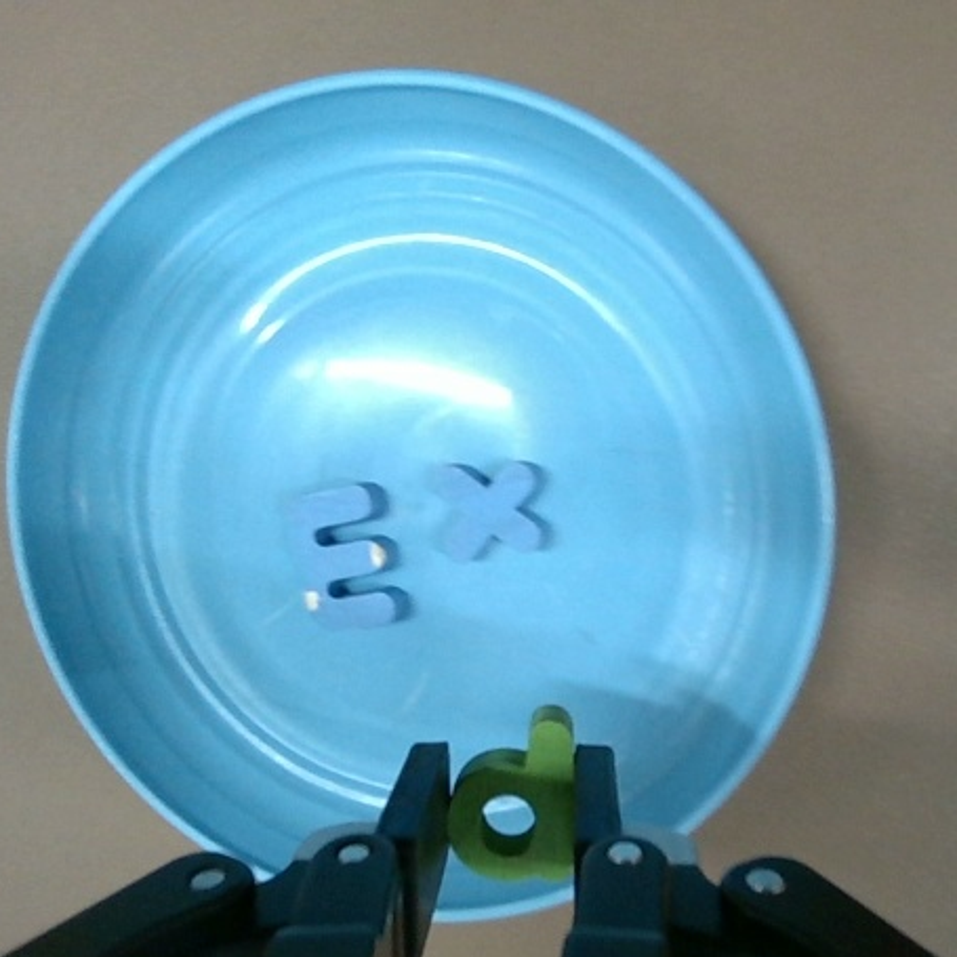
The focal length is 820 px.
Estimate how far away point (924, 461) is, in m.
0.19
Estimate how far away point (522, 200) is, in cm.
18.7
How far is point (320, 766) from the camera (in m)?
0.22
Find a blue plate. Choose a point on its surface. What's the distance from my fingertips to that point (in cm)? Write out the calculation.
Where the fingertips would meet: at (508, 822), depth ≈ 16.4 cm
Blue plate: at (419, 430), depth ≈ 20.4 cm
Ahead = object depth - fingertip depth = 20.4 - 16.4 = 4.0 cm
Right of the fingertips ≈ -2.5 cm
Down from the fingertips ≈ -8.3 cm
Straight-line distance = √(ahead² + right² + down²) = √(4.0² + (-2.5)² + (-8.3)²) = 9.5 cm
